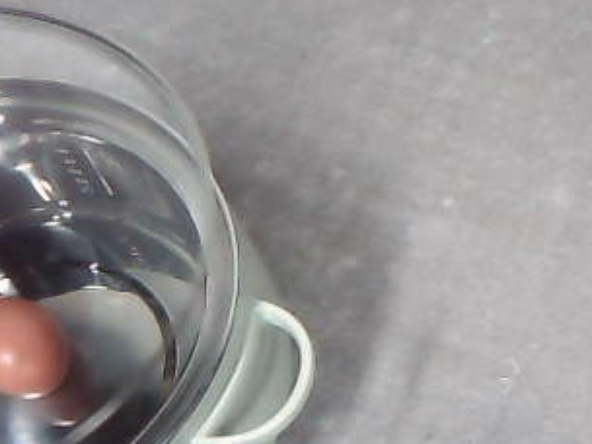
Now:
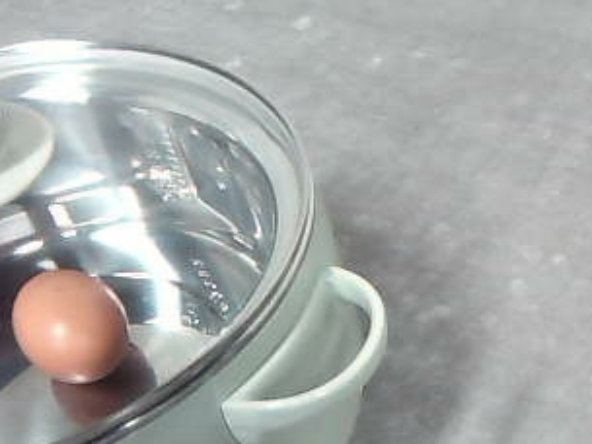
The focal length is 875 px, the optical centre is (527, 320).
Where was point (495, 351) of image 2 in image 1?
[399, 300]
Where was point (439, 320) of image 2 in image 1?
[346, 272]
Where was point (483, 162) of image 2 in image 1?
[372, 96]
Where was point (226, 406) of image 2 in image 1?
[195, 441]
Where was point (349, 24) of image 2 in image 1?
out of view
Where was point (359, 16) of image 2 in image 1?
out of view
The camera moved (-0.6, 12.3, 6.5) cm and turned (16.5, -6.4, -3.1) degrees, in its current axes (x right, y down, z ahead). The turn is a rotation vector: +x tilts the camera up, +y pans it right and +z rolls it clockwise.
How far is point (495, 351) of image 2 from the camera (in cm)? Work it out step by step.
Match in image 1: (399, 300)
Lens distortion: small
Corrected for the turn = (399, 300) rotated by (-16.5, 6.4, 3.1) degrees = (490, 552)
Parallax in y = 552 - 351 = 201 px
Pixels from centre = 552 - 320 = 232 px
Depth = (focal length · move down - pixels from centre · move ahead) / parallax = (875 · 12.3 - 232 · 6.5) / 201 = (10762.5 - 1508) / 201 = 9254.5 / 201 = 46.0 cm
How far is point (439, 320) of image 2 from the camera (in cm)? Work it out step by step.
Match in image 1: (346, 272)
Lens distortion: small
Corrected for the turn = (346, 272) rotated by (-16.5, 6.4, 3.1) degrees = (439, 519)
Parallax in y = 519 - 320 = 199 px
Pixels from centre = 519 - 320 = 199 px
Depth = (focal length · move down - pixels from centre · move ahead) / parallax = (875 · 12.3 - 199 · 6.5) / 199 = (10762.5 - 1293.5) / 199 = 9469 / 199 = 47.6 cm
